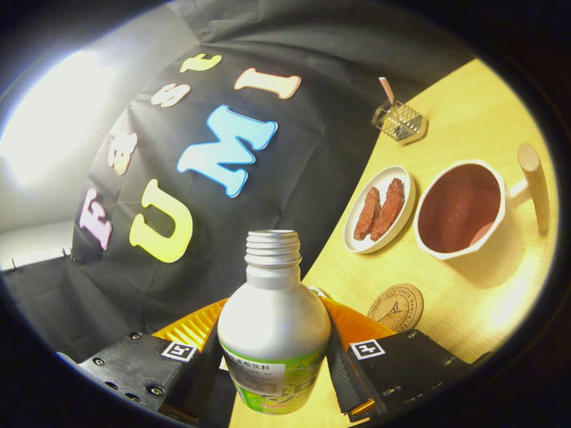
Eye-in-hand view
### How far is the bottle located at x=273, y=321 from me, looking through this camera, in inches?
Roughly 3.2 in.

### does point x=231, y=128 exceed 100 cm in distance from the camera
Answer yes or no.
No

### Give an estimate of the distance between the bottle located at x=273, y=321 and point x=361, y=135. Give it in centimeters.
Somewhere around 72.0 cm.

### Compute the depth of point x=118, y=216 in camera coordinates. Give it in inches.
The depth is 24.8 in.

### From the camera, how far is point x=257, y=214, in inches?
I'd estimate 24.5 in.

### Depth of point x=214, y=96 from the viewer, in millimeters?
About 624 mm from the camera.

